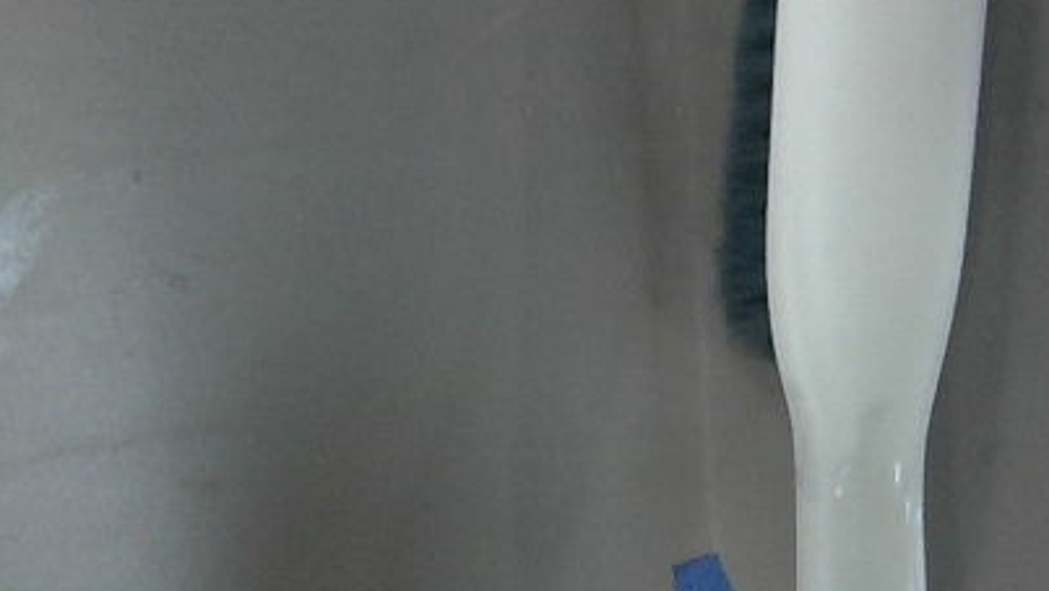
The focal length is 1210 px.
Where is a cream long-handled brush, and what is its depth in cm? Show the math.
Location: (883, 233)
Edges: (774, 328), (948, 338)
Apparent size = √((948 − 774)² + (338 − 328)²) = 174 px
Actual size ≈ 3.2 cm
Distance from the camera = focal length × actual size ÷ apparent size = 1210 × 3.2 ÷ 174 = 22.3 cm
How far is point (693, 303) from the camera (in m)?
0.27
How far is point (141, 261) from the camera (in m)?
0.26
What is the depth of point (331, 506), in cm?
27.1
